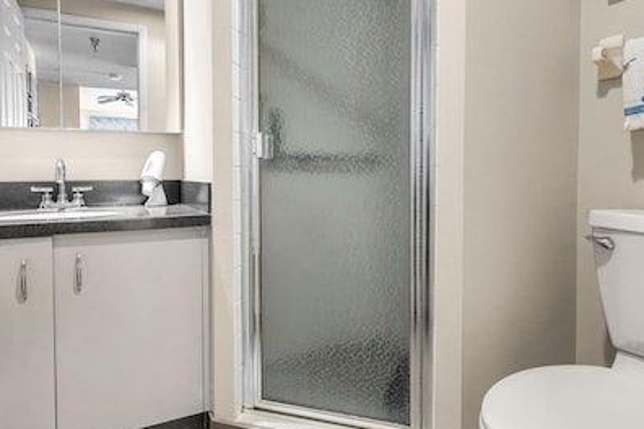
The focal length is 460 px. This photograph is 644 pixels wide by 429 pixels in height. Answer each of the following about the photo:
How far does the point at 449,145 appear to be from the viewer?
1.30m

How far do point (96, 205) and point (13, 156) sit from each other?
37 cm

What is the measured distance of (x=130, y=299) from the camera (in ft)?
4.99

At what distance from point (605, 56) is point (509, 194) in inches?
21.0

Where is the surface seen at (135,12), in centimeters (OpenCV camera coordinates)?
(-83, -90, 196)

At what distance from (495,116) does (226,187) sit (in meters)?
0.88

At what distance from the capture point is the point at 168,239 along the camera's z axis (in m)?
1.57

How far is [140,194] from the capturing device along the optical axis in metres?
2.05

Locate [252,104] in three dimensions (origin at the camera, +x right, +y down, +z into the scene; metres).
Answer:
(-0.24, -0.39, 1.57)

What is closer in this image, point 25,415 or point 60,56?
point 25,415

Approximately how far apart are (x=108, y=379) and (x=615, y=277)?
61.9 inches

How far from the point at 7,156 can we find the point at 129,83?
57 cm

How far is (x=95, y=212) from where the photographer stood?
184 cm

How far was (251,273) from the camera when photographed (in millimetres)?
1625

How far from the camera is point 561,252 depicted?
1.59 metres

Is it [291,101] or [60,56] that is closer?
[291,101]

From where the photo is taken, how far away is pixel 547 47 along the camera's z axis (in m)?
1.48

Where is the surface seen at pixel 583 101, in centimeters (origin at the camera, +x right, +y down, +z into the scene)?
(90, -39, 159)

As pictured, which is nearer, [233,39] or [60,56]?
[233,39]

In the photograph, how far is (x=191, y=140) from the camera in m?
1.93

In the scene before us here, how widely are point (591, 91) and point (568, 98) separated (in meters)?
0.08
